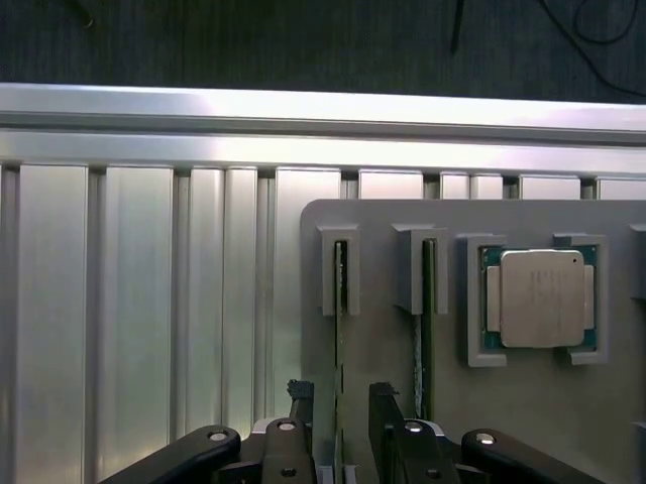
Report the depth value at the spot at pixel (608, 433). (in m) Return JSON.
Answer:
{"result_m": 0.189}
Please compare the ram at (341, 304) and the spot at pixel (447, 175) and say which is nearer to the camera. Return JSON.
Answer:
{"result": "ram at (341, 304)"}
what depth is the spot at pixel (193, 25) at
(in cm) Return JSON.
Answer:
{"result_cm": 101.8}
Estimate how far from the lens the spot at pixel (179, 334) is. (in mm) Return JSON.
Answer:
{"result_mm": 189}
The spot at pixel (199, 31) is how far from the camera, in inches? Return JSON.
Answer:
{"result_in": 40.1}
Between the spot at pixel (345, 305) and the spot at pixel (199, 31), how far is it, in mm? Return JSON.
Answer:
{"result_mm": 1084}
